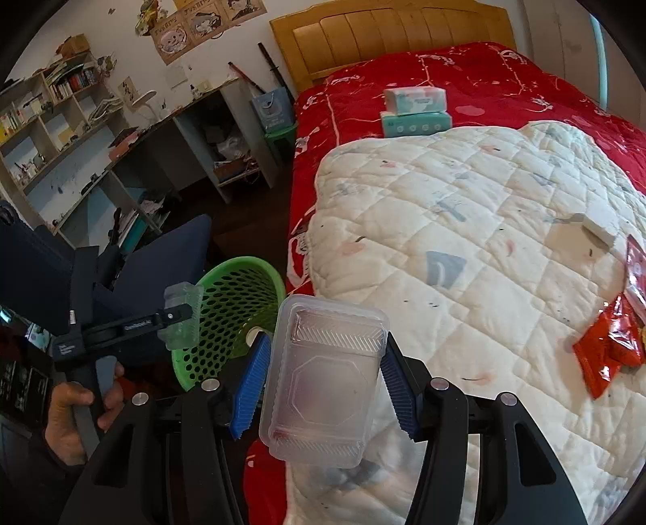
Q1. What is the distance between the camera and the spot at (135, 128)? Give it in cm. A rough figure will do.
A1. 137 cm

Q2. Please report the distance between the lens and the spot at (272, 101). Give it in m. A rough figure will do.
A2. 1.32 m

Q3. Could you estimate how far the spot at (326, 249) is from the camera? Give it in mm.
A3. 296 mm

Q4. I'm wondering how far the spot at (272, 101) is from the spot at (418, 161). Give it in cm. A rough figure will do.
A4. 144 cm

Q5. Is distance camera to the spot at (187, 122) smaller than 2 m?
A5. Yes

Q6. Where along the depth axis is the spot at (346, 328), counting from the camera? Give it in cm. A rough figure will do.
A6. 12 cm

